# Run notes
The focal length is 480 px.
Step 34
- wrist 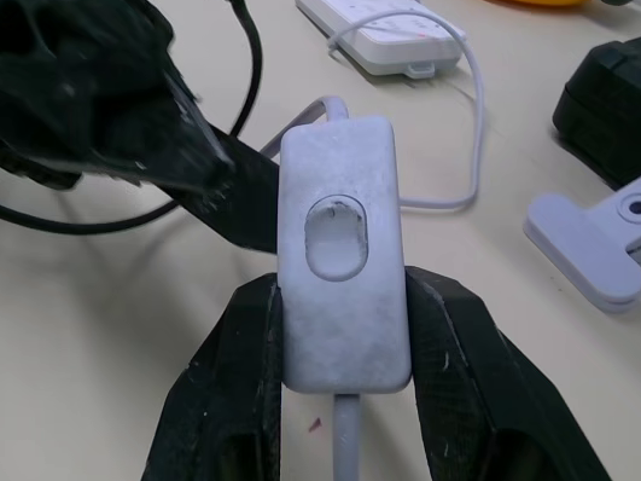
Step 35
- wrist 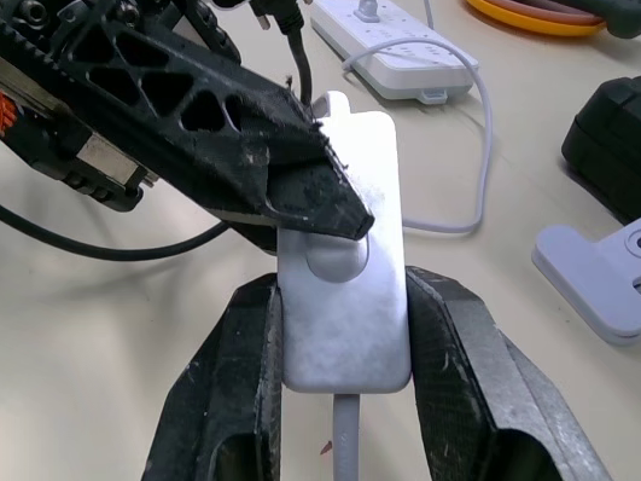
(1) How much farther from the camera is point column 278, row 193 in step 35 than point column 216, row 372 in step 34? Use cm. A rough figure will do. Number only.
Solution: 3
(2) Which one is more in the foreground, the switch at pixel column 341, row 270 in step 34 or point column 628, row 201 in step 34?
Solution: switch at pixel column 341, row 270 in step 34
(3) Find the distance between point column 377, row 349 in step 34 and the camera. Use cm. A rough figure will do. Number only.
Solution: 9
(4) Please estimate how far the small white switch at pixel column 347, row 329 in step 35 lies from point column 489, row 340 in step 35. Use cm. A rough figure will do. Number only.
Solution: 3
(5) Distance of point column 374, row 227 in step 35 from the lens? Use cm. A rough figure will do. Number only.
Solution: 9
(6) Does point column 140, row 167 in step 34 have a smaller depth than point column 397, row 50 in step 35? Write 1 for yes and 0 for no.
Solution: 1
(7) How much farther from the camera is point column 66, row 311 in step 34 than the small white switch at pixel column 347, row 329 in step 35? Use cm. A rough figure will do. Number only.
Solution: 12
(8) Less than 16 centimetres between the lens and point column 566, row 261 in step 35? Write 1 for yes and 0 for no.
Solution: 0
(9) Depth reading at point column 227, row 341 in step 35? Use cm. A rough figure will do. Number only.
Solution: 7
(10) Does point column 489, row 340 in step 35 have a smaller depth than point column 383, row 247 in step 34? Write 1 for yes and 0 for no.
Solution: 1
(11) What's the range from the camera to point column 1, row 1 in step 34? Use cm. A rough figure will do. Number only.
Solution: 7
